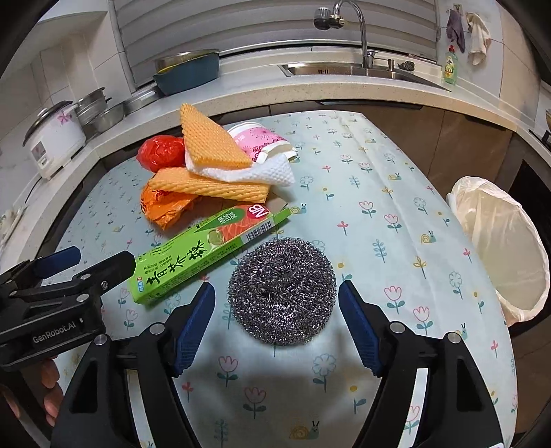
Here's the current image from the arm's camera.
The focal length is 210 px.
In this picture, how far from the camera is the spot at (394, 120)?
17.3in
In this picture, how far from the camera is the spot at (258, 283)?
5.1in
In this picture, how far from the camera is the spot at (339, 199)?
8.6in
